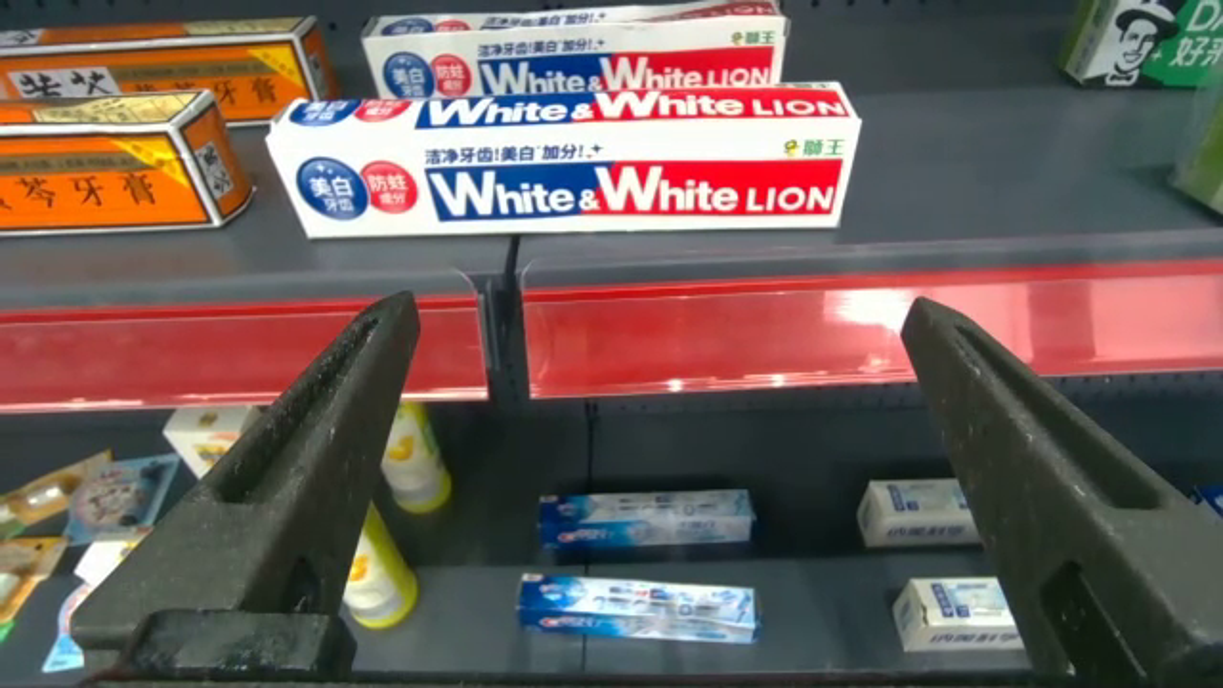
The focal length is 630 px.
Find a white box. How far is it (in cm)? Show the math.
Pixel: (711, 41)
Endpoints: (368, 56), (784, 41)
Apparent span = sqrt((784 - 368)**2 + (56 - 41)**2) = 416 px
Physical span ~ 20.6 cm
Depth = focal length * physical span / apparent span = 630 * 20.6 / 416 = 31.2 cm
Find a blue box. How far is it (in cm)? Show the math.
Pixel: (608, 608)
Endpoints: (518, 601), (756, 617)
Apparent span = sqrt((756 - 518)**2 + (617 - 601)**2) = 239 px
Physical span ~ 20.3 cm
Depth = focal length * physical span / apparent span = 630 * 20.3 / 239 = 53.5 cm
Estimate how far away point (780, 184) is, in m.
0.23
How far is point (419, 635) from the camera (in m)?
0.55
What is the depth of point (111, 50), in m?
0.30
